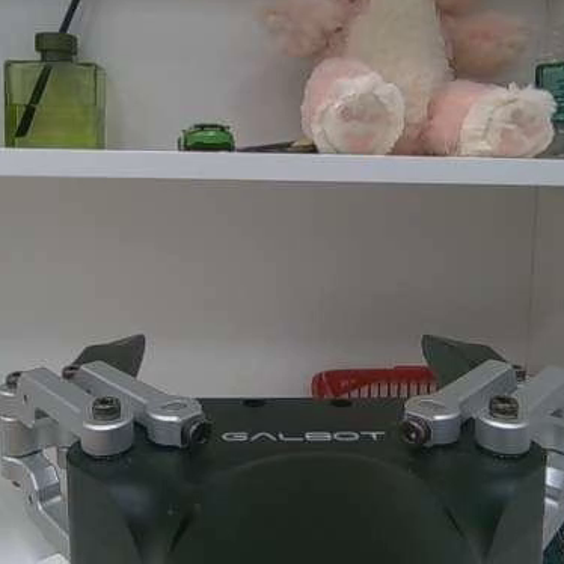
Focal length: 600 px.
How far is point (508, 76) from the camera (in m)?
0.544
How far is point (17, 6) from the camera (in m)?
0.603
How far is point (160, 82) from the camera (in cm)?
61.9
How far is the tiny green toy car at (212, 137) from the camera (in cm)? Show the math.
Actual size ~ 4.1 cm
Edges: (180, 137), (232, 137)
Size in the image = 232 - 180 = 52 px
Depth = focal length * actual size / size in the image = 600 * 4.1 / 52 = 47.3 cm
